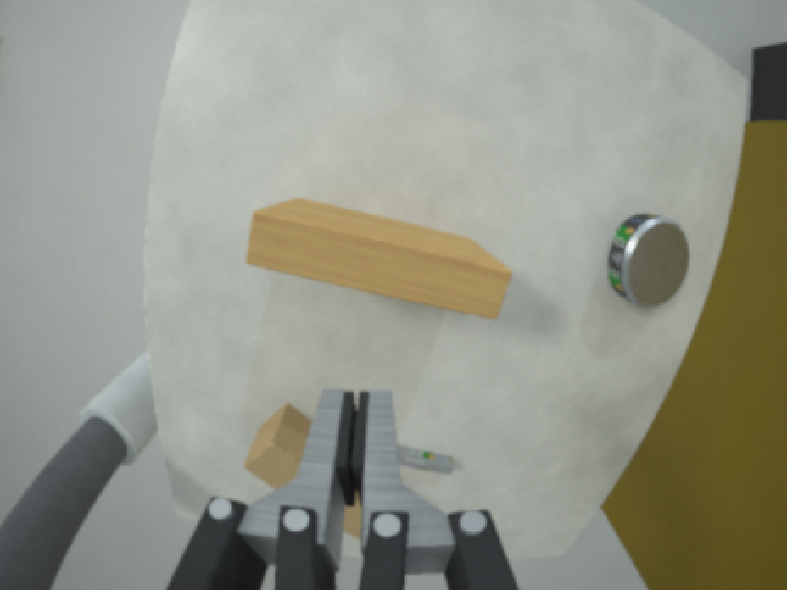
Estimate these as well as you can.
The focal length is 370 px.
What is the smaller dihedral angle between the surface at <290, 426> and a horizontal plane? 90°
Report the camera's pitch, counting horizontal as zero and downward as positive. 72°
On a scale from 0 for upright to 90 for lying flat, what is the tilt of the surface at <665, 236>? 90°
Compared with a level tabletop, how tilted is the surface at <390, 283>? 0°
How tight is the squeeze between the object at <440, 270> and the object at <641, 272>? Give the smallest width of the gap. 12.9 centimetres
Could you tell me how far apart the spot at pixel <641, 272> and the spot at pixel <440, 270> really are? 20.3 centimetres
